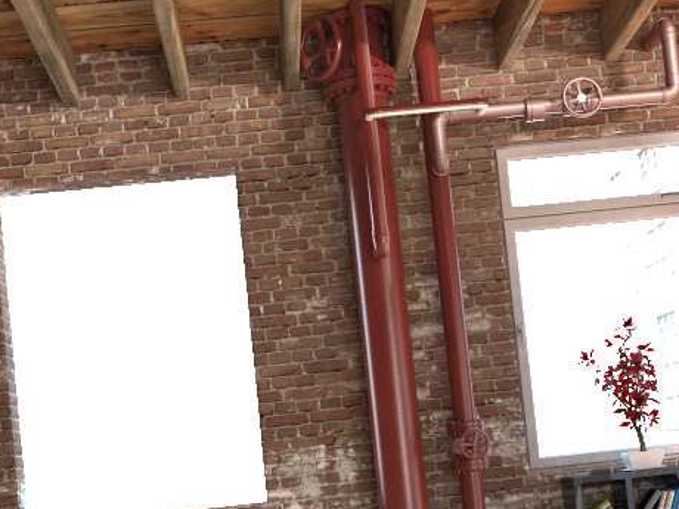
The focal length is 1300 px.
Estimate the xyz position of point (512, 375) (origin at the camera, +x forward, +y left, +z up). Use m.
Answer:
(6.98, -0.94, -0.65)

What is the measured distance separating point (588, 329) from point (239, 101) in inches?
89.4

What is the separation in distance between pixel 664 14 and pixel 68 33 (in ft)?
10.6

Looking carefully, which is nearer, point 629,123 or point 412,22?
point 412,22

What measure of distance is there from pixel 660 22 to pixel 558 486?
2498mm

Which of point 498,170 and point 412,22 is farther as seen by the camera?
point 498,170

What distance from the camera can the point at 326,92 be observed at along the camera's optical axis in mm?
6926

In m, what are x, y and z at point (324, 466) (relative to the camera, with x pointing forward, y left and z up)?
(6.85, 0.08, -1.13)

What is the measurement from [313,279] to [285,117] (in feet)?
2.94

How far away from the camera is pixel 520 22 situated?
6601 mm

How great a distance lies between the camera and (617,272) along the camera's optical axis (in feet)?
23.6

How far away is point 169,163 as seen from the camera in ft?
23.2

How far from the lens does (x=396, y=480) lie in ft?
21.5

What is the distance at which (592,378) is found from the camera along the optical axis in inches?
279

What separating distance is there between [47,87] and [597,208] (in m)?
3.05

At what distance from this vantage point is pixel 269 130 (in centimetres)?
714

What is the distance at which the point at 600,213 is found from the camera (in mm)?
7218

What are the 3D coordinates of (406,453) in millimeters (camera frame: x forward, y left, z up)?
(6577, -346, -1016)

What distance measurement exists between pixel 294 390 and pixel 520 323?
1.29 m

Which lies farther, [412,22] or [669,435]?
[669,435]

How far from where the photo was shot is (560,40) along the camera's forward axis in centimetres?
729
